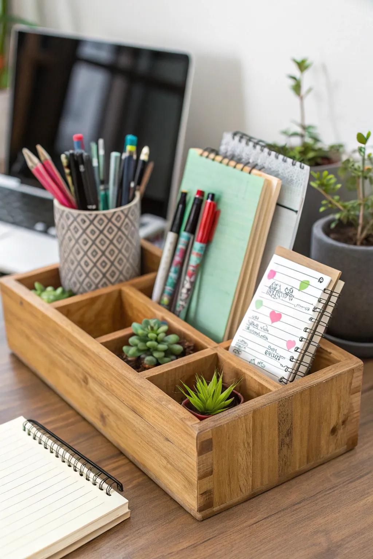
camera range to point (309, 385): 84.1 cm
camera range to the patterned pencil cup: 101.2 cm
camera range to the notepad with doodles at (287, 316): 88.0 cm
